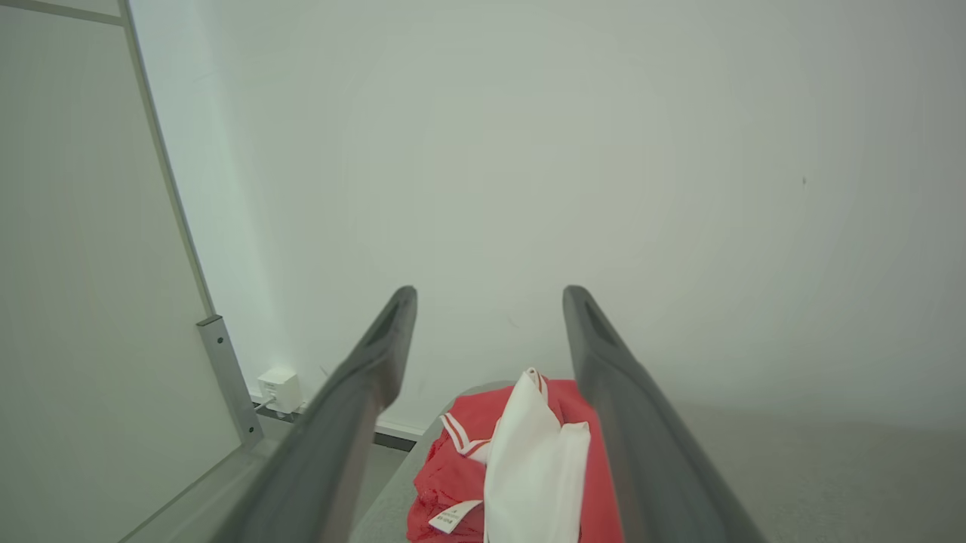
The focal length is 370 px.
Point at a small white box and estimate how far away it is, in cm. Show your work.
Pixel: (280, 379)
Edges: (275, 368), (285, 413)
Size in pixels = √((285 - 275)² + (413 - 368)²) = 46 px
True size ≈ 11.9 cm
Depth = focal length · true size / size in pixels = 370 · 11.9 / 46 = 95.7 cm
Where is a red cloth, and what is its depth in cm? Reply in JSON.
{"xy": [450, 476], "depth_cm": 30.4}
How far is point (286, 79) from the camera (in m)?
0.673
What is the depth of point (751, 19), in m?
0.421
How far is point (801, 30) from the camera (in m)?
0.407
